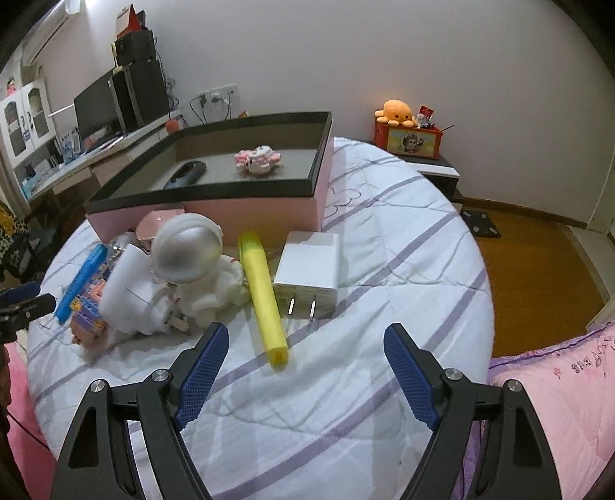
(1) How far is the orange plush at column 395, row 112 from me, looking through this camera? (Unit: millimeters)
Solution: 935 mm
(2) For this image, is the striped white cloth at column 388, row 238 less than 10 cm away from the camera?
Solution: no
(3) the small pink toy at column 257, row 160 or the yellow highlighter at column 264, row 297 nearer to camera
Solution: the yellow highlighter
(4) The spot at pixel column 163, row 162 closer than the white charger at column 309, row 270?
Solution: no
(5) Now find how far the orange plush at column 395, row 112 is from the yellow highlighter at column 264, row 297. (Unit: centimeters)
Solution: 113.1 cm
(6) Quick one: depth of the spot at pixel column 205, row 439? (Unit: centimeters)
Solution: 8.8 cm
